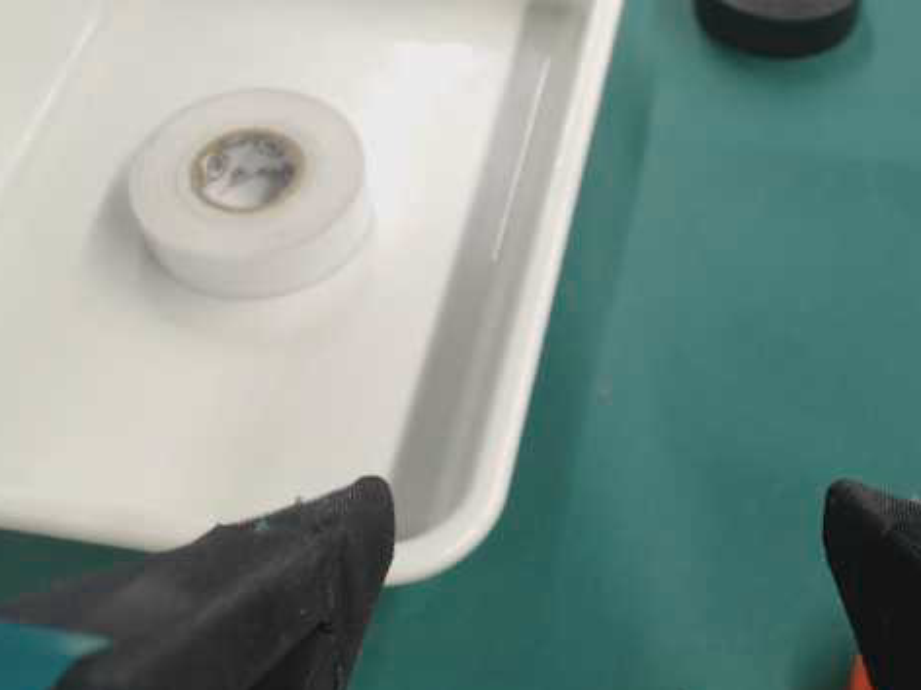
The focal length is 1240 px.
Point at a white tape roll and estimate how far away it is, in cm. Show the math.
Pixel: (250, 203)
Edges: (133, 211), (363, 178)
Apparent size = sqrt((363 - 133)**2 + (211 - 178)**2) = 232 px
Actual size ~ 7.3 cm
Depth = focal length * actual size / apparent size = 1240 * 7.3 / 232 = 39.0 cm
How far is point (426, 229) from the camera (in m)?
0.42
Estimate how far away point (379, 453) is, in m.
0.37
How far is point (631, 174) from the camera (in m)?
0.44
